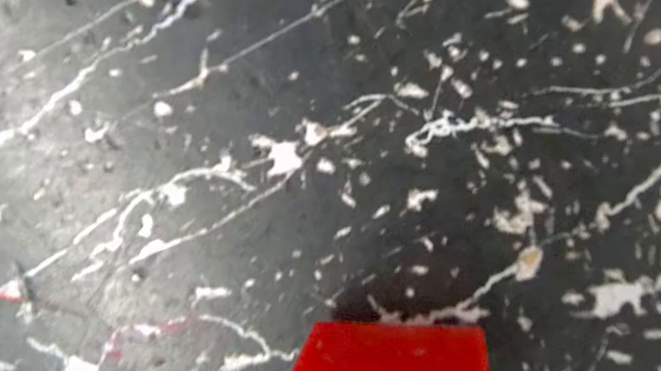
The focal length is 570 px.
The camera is eleven centimetres above the work surface.
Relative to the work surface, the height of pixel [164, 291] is zero centimetres.
